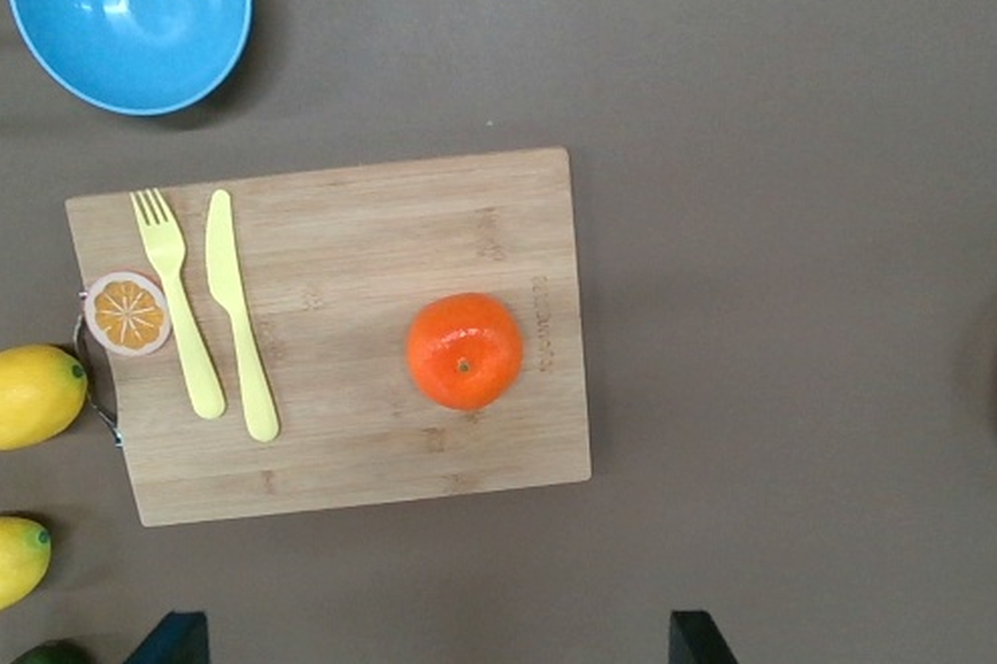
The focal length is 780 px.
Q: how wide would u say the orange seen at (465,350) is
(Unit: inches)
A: I'd say 2.9 inches.
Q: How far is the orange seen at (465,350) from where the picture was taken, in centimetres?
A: Maybe 48.2 centimetres.
